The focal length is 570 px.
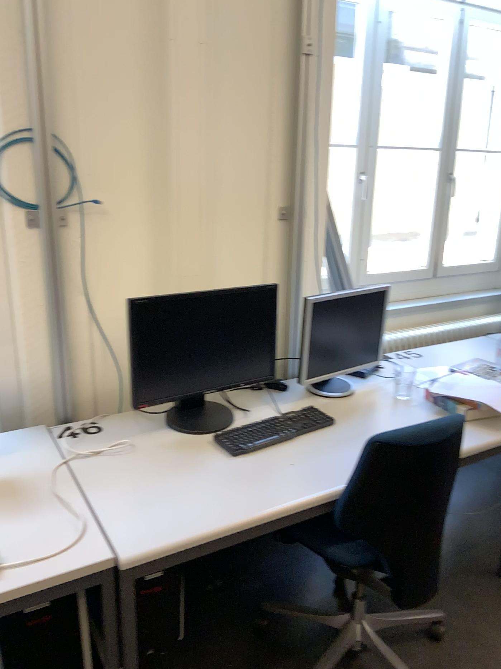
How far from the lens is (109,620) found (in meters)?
1.43

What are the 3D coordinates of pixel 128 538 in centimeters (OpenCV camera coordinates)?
(-29, 49, 138)

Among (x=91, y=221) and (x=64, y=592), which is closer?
(x=64, y=592)

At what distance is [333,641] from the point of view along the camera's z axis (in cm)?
193

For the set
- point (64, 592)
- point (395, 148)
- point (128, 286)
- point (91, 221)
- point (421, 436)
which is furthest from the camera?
point (395, 148)

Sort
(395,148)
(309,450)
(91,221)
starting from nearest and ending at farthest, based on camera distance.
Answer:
(309,450) → (91,221) → (395,148)

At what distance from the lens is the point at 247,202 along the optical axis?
2277 mm

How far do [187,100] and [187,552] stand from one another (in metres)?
1.46

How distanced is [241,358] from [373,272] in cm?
160

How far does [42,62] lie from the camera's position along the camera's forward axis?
1732mm

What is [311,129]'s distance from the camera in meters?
2.29

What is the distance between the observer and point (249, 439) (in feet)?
6.17

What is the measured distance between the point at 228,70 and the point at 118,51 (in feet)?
1.36

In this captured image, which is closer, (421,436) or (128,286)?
(421,436)

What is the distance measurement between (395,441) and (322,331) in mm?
797

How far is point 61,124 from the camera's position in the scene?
1.85m

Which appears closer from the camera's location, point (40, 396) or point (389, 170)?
point (40, 396)

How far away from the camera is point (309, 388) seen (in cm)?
230

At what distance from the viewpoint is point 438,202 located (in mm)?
3505

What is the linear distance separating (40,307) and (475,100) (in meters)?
3.35

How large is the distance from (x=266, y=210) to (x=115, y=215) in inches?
24.5

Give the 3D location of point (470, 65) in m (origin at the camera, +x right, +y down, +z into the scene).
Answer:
(1.41, -1.73, 3.66)

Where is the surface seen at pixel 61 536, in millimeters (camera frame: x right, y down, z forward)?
(-458, 488, 1389)
